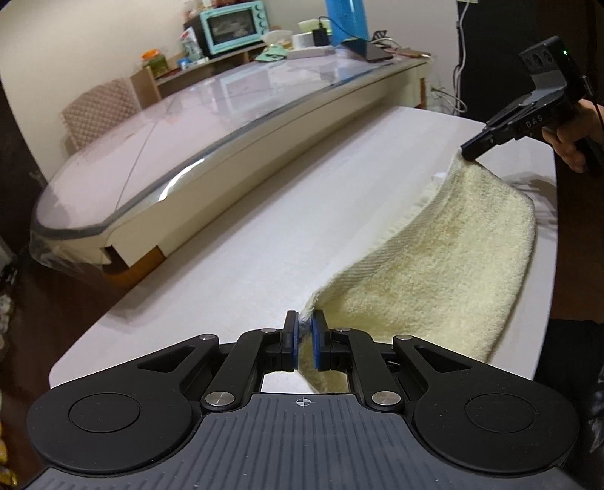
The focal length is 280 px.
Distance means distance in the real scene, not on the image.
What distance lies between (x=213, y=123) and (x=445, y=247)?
0.37 metres

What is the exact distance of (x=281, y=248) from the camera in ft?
0.98

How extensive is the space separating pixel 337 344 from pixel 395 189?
10.97 inches

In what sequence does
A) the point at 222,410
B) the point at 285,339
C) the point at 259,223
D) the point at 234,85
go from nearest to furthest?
1. the point at 222,410
2. the point at 285,339
3. the point at 259,223
4. the point at 234,85

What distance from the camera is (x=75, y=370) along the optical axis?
0.22 metres

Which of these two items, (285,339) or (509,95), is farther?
(509,95)

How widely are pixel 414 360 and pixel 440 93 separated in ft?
3.30

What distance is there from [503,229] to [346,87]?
1.210ft

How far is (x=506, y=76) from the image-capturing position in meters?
0.58

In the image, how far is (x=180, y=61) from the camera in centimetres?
130.1

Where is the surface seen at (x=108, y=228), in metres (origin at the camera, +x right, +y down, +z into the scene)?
(-0.201, -0.022, 0.245)

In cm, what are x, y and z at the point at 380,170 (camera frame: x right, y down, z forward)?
(11.0, -11.1, 37.3)

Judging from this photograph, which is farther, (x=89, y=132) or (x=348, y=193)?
(x=89, y=132)

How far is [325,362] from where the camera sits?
0.323 feet

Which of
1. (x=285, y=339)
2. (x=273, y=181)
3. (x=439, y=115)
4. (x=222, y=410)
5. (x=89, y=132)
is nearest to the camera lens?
(x=222, y=410)

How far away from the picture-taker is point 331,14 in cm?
66.2

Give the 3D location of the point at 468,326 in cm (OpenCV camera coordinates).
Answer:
(11.3, 5.2, 16.3)

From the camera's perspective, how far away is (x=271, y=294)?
0.26 meters

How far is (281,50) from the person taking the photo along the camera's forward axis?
33.36 inches

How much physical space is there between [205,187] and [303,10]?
1.52 m

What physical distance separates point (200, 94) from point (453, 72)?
85.2cm

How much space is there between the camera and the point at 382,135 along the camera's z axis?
45.0 centimetres

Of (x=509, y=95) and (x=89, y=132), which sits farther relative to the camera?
(x=89, y=132)
